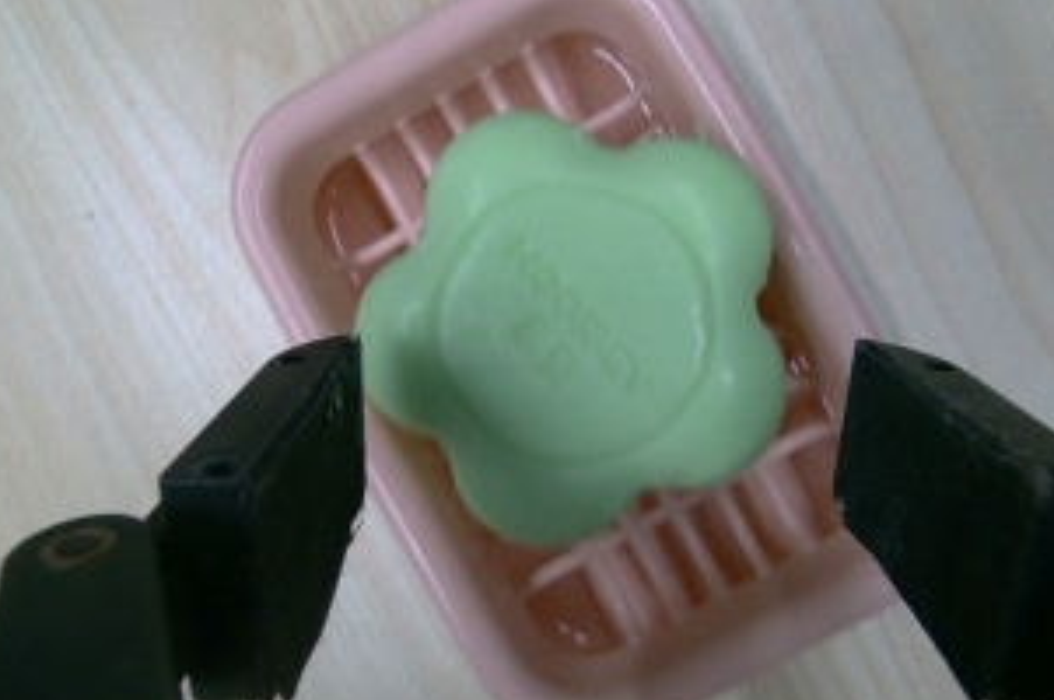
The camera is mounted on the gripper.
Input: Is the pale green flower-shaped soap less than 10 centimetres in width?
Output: Yes
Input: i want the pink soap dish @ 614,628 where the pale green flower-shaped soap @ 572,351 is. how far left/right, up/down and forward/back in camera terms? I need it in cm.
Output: Left by 1.0 centimetres / up by 5.2 centimetres / back by 3.3 centimetres
